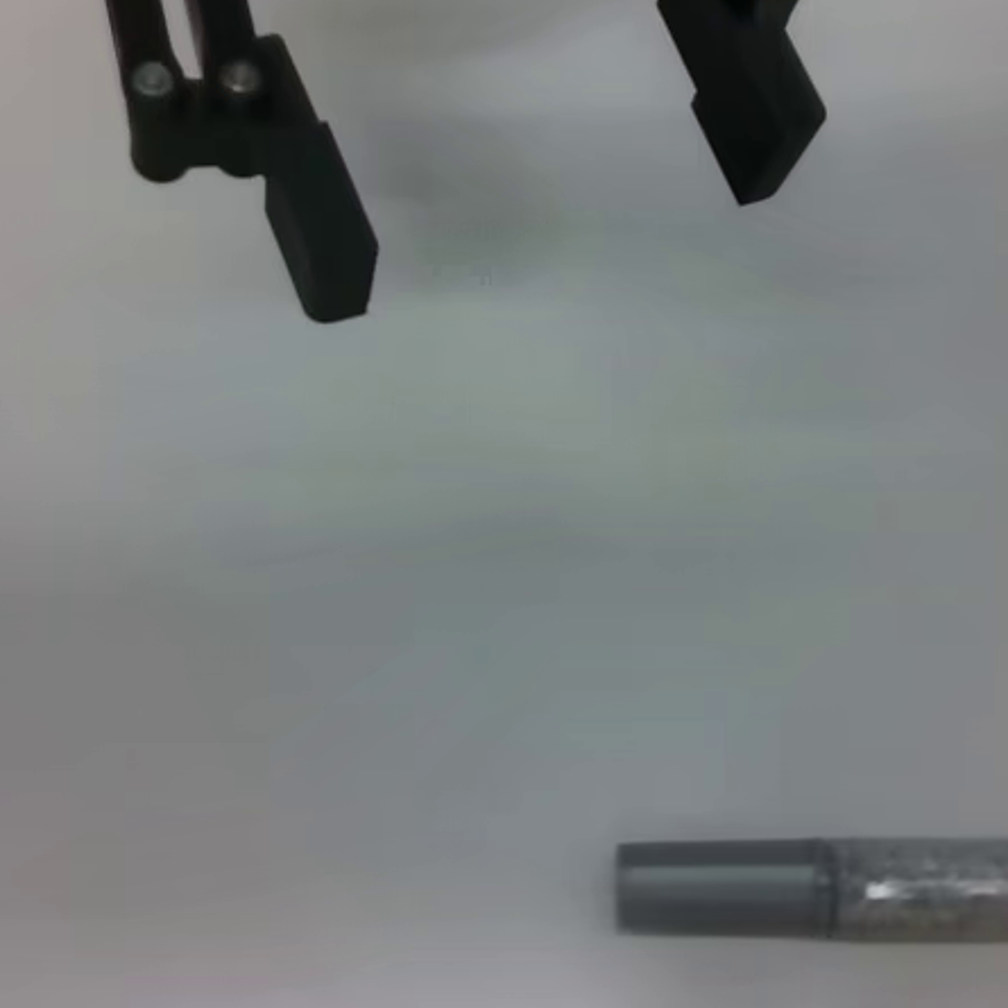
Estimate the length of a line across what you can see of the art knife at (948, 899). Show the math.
Actual size: about 1.5 cm
Edge pixels: (948, 838), (949, 940)
Size in the image = sqrt((949 - 948)^2 + (940 - 838)^2) = 102 px
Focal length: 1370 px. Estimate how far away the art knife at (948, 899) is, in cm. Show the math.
Distance = focal length * actual size / size in the image = 1370 * 1.5 / 102 = 20.1 cm
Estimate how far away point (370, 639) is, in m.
0.24
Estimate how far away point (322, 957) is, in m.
0.21
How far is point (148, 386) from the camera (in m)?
0.26
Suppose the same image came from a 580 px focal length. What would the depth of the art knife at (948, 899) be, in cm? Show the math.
Distance = focal length * actual size / size in the image = 580 * 1.5 / 102 = 8.5 cm
